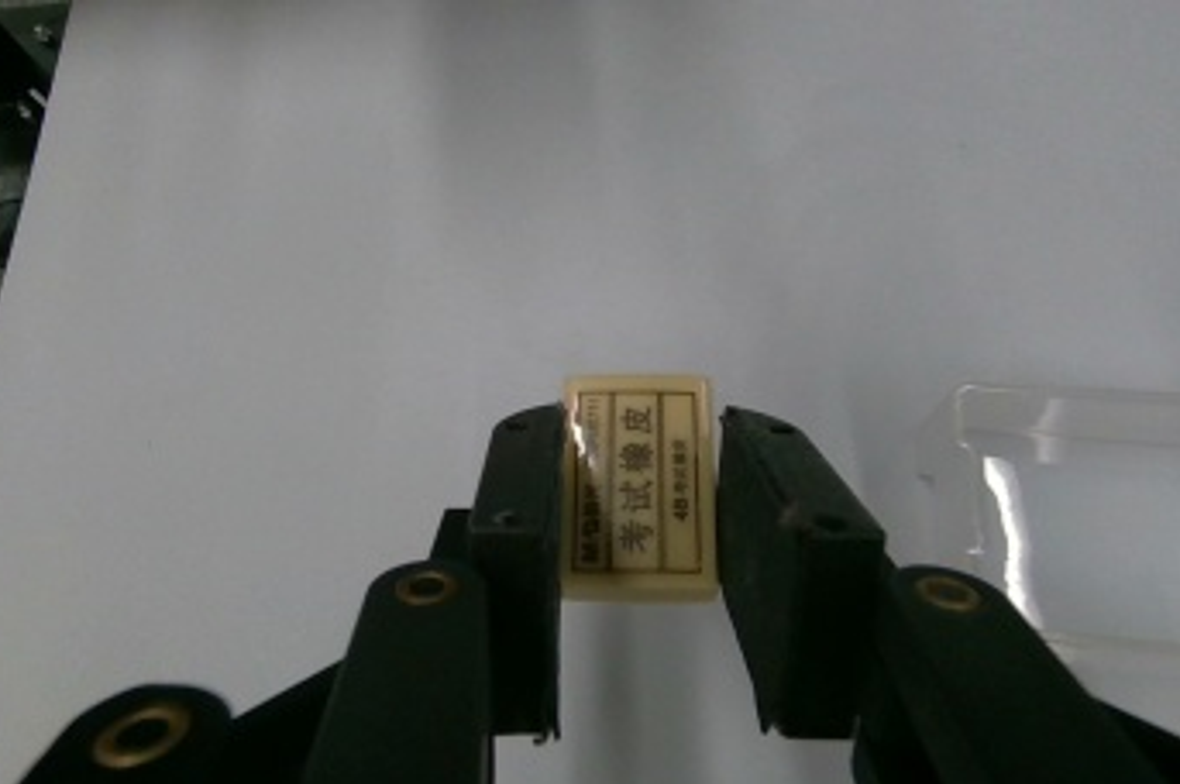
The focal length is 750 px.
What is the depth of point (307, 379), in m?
0.16
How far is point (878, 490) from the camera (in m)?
0.14
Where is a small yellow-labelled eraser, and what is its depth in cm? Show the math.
Position in the image: (641, 445)
Edge pixels: (639, 376), (639, 600)
Apparent span = 600 − 376 = 224 px
Actual span ≈ 3.0 cm
Depth = focal length × actual span / apparent span = 750 × 3.0 / 224 = 10.0 cm
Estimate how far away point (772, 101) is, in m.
0.18
